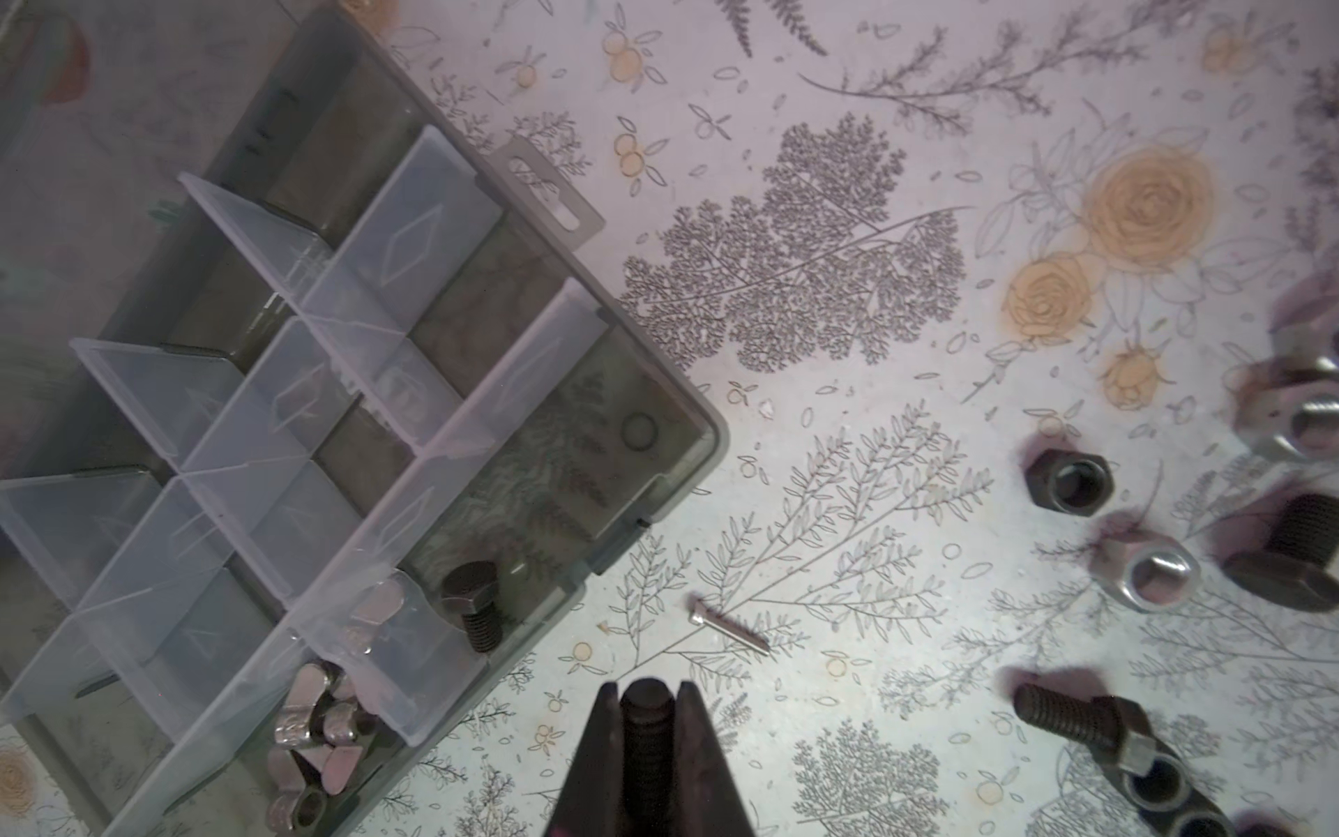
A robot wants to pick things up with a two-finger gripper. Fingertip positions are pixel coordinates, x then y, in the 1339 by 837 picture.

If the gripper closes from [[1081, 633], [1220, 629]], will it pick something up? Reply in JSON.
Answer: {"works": false, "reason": "slips"}

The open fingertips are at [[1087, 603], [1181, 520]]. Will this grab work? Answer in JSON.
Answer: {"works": true}

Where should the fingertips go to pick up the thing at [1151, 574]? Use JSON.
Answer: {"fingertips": [[1031, 573], [1264, 571]]}

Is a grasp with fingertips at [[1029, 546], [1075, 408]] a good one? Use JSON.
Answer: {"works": true}

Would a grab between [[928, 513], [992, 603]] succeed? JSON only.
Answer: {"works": false, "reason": "misses"}

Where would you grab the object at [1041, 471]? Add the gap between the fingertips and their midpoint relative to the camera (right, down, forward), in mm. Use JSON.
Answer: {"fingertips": [[1043, 541], [1080, 419]], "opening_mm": 43, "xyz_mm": [146, 16, 169]}

